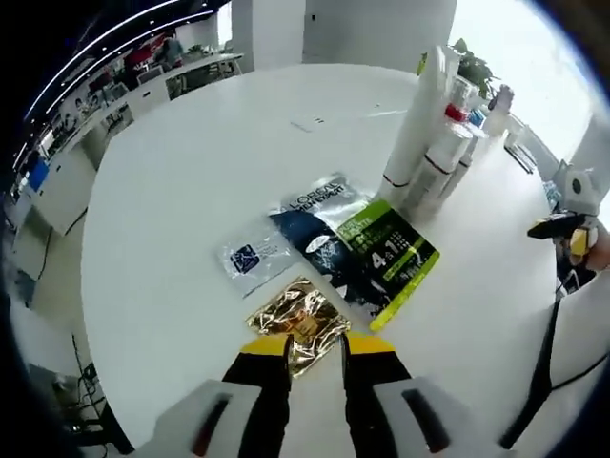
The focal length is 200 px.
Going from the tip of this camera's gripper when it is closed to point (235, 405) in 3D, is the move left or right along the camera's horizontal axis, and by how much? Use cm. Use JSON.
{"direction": "left", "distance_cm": 2.3}

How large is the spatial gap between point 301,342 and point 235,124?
367 mm

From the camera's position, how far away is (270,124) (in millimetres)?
308

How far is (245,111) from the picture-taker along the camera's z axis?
1.126 ft

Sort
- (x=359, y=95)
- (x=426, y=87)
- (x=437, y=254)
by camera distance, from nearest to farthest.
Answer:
(x=426, y=87) < (x=437, y=254) < (x=359, y=95)

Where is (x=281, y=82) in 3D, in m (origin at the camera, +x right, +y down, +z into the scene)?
(-0.099, -0.484, 0.468)

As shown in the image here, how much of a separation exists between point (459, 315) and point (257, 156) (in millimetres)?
319

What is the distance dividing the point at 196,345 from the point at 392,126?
46.5 cm

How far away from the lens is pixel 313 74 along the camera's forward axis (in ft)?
1.768

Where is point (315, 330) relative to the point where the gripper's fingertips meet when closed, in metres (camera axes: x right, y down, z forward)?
(0.003, 0.020, 0.026)

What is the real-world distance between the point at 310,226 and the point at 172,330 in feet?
0.552

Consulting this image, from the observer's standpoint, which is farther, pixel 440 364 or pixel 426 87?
pixel 440 364

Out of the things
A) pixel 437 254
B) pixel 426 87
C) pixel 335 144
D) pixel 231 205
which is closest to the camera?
pixel 426 87

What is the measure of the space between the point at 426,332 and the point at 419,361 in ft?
0.093

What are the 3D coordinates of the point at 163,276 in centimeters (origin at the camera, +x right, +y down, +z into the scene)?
(-15.6, 3.6, 16.4)

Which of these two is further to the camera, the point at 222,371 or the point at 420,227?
the point at 420,227

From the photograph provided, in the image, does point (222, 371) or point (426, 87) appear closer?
point (426, 87)

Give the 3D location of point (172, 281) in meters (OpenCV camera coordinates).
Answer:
(-0.141, 0.039, 0.163)

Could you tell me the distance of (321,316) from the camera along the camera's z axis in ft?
0.512

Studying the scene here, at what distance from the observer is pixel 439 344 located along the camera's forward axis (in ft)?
0.480

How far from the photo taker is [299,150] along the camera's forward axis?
26.8 cm

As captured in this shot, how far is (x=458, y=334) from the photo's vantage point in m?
0.150

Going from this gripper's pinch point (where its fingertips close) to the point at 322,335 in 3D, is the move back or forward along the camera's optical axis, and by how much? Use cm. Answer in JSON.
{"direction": "forward", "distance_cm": 2.4}

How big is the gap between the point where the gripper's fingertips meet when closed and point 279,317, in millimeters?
41

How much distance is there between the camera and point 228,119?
12.74 inches

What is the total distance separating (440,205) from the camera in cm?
22.7

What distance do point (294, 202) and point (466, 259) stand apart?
0.219 metres
